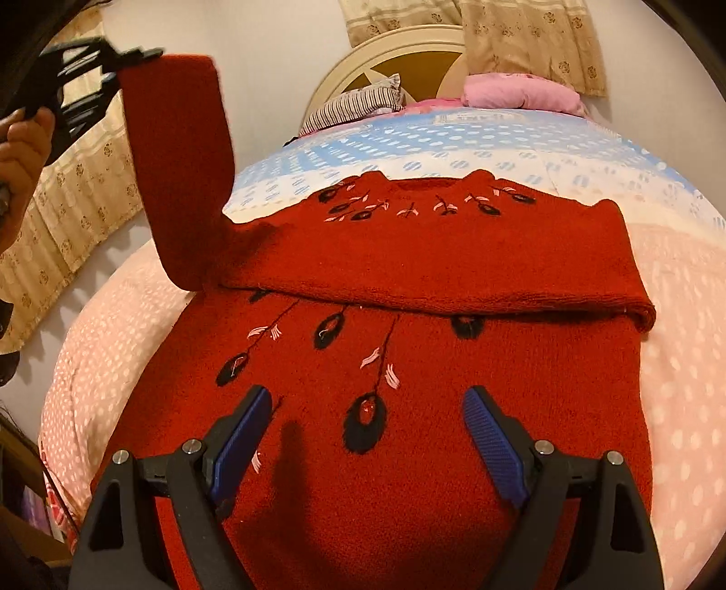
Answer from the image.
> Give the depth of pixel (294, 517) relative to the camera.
9 centimetres
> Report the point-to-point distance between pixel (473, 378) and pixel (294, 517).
10 centimetres
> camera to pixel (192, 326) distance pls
22 centimetres
